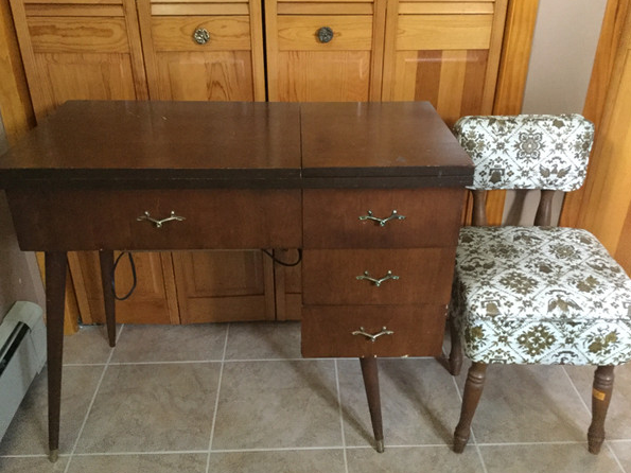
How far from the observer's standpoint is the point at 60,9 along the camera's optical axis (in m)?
1.50

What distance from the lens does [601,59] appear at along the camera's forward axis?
1613 millimetres

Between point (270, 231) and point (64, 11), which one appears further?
point (64, 11)

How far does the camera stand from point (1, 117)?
1.58 meters

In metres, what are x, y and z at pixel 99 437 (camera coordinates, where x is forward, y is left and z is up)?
(1.55, 0.56, -0.52)

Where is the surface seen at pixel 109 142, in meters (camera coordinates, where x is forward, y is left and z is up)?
(1.26, 0.43, 0.20)

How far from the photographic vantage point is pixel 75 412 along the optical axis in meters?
1.62

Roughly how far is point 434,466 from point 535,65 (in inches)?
42.7

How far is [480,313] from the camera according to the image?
1.32 metres

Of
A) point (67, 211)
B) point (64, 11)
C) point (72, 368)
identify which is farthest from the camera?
point (72, 368)

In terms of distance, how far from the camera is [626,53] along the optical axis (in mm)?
1604

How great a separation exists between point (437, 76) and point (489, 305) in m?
0.67

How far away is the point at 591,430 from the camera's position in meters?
1.47

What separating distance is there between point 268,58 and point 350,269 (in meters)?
0.66

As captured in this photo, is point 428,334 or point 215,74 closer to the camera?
point 428,334

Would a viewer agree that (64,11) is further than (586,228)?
No

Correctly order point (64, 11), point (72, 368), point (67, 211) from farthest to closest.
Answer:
point (72, 368) > point (64, 11) > point (67, 211)

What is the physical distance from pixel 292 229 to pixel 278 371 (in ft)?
2.31

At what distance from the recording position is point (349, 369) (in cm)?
178

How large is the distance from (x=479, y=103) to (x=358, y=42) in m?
0.38

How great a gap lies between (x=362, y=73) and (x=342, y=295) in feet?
2.17

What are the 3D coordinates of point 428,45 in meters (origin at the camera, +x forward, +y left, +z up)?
(1.58, -0.30, 0.51)

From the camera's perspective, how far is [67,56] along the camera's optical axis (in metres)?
1.55
